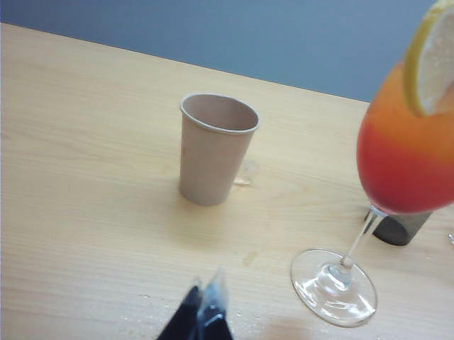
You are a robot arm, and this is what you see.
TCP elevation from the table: 5.1 inches.
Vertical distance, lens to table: 8.4 inches.
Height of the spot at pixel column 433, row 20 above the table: 8.1 inches.
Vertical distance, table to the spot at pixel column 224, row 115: 3.0 inches.
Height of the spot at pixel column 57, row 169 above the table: 0.0 inches.
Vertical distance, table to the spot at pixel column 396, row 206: 4.4 inches.
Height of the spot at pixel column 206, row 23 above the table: 3.2 inches.
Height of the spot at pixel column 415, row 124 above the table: 6.3 inches.
